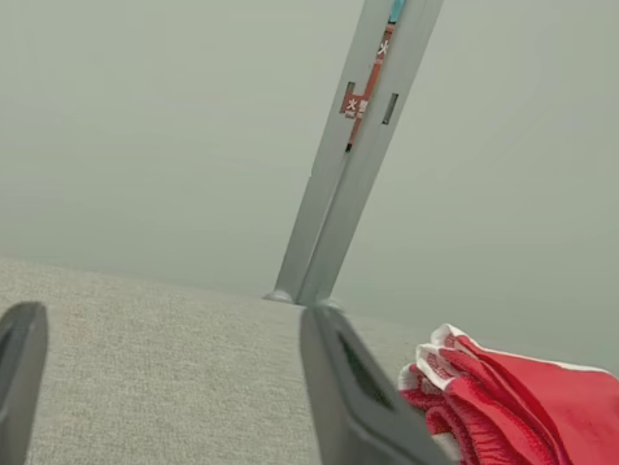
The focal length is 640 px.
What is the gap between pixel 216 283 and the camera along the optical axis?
797 mm

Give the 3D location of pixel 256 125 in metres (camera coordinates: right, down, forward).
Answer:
(-0.060, -0.121, 0.733)

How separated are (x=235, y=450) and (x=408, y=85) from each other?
21.36 inches

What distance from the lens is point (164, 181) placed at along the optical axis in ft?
2.402

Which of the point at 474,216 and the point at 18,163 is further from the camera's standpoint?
the point at 474,216

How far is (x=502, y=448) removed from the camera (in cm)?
31.6

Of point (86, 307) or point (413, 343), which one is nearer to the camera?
point (86, 307)

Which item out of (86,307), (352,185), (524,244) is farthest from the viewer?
(524,244)

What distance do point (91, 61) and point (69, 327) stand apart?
400 mm

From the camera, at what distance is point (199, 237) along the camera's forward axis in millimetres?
768

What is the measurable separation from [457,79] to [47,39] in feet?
1.462

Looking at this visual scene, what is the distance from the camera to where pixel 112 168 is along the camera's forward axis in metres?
0.712

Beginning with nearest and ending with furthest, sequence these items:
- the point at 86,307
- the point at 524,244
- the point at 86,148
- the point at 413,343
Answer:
1. the point at 86,307
2. the point at 413,343
3. the point at 86,148
4. the point at 524,244

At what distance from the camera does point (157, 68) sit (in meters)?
0.684

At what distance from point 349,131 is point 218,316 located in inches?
14.95

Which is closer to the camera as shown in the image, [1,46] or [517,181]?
[1,46]

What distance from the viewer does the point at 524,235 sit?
863 mm

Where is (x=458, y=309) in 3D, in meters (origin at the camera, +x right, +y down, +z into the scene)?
(0.186, 0.101, 0.885)

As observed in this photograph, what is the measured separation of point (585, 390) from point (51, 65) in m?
0.569

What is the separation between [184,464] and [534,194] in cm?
65.8

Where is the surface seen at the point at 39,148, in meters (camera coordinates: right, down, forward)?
(-0.301, -0.099, 0.684)

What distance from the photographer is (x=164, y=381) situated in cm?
33.5

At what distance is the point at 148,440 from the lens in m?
0.287
